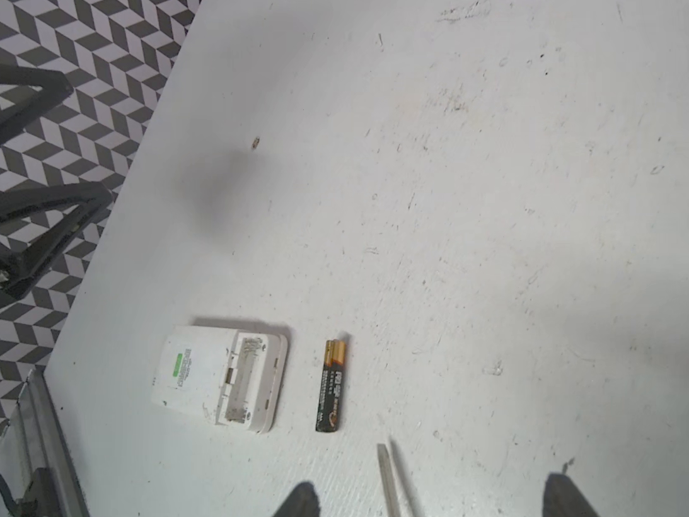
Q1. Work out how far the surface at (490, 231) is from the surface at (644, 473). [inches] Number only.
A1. 4.0

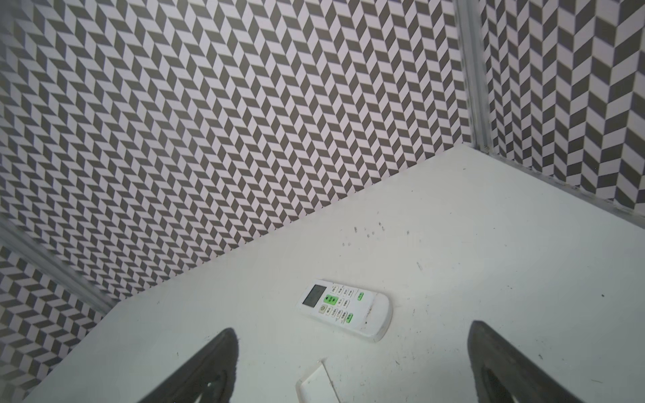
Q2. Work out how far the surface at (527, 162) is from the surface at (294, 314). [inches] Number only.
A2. 20.1

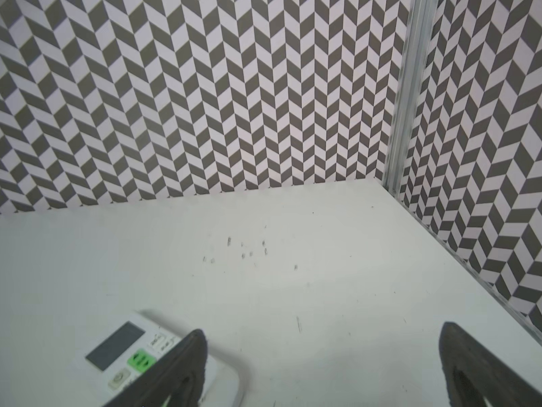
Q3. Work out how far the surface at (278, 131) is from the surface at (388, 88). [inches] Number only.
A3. 9.5

